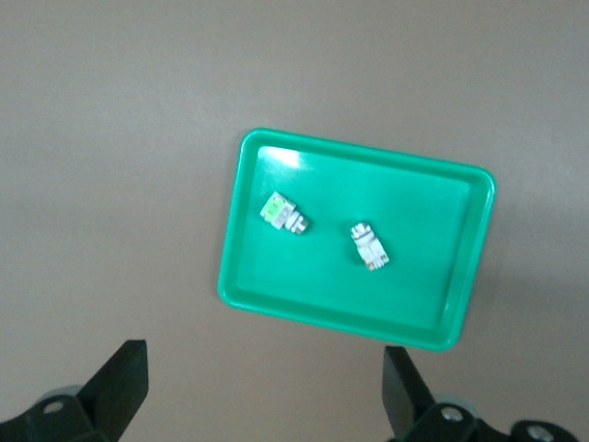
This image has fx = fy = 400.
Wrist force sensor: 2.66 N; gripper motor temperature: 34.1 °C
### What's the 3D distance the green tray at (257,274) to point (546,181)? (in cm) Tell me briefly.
The estimated distance from point (546,181) to the green tray at (257,274) is 41.2 centimetres.

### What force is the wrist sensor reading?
The wrist force sensor reads 2.66 N.

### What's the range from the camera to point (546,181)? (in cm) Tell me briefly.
Looking through the camera, point (546,181) is about 52.9 centimetres away.

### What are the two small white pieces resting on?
They are resting in the green tray.

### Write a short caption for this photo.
Two small white connector-like parts lie in a green tray below a robot's dark gripper fingers.

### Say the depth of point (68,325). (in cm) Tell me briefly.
The estimated depth of point (68,325) from the camera is 62.0 centimetres.

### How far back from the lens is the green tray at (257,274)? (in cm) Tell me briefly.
The distance from the camera to the green tray at (257,274) is 58.4 centimetres.

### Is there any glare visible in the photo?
Yes, a bright patch of reflected light shows near one corner of the shiny surface.

